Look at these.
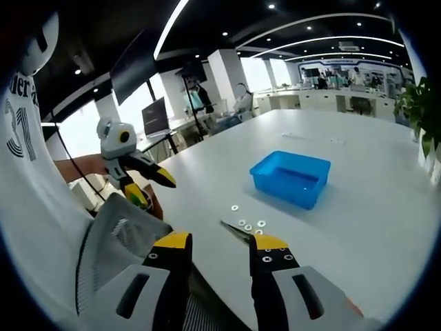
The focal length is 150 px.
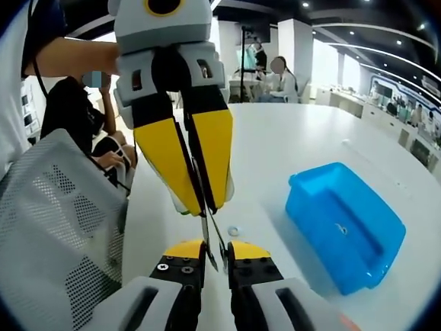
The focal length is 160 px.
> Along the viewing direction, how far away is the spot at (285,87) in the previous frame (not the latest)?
About 437 cm from the camera.
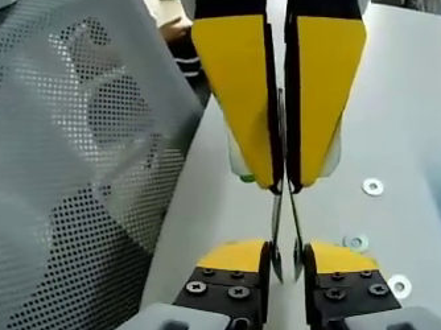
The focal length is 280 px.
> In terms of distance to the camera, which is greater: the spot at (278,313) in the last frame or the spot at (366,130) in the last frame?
The spot at (366,130) in the last frame.
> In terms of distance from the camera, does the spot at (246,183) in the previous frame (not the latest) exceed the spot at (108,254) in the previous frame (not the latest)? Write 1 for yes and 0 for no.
1
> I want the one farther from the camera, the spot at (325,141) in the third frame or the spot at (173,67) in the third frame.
The spot at (173,67) in the third frame is farther.
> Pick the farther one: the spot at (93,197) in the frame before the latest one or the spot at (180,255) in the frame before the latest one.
That's the spot at (93,197) in the frame before the latest one.
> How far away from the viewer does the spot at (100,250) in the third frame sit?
It's roughly 17 cm from the lens.
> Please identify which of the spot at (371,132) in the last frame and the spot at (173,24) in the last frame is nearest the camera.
Going with the spot at (371,132) in the last frame.
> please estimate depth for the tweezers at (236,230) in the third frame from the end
Estimated at 26 cm.
